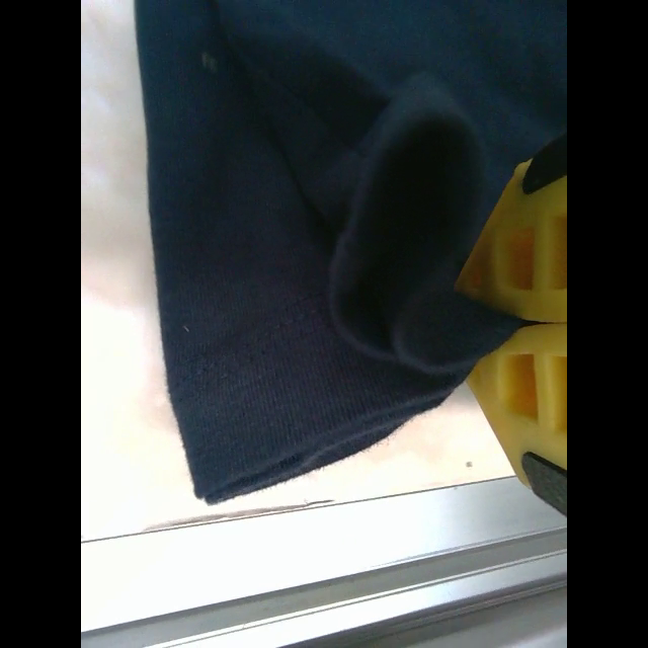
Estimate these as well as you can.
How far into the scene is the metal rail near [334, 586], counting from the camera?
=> About 10.1 centimeters
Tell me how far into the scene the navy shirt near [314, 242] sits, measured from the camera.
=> About 9.0 centimeters
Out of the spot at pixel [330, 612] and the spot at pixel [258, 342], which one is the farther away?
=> The spot at pixel [330, 612]
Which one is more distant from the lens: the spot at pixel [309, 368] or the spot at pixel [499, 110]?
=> The spot at pixel [499, 110]
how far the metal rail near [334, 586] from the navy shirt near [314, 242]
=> About 8.7 centimeters
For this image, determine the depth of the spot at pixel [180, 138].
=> About 9.2 centimeters
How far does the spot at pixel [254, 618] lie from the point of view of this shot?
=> About 9.4 centimeters
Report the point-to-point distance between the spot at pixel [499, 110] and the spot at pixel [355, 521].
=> About 13.8 centimeters
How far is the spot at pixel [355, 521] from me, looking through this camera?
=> About 10.5 centimeters
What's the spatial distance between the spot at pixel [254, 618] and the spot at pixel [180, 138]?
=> About 11.5 centimeters
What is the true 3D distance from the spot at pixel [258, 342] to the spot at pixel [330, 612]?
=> About 7.5 centimeters
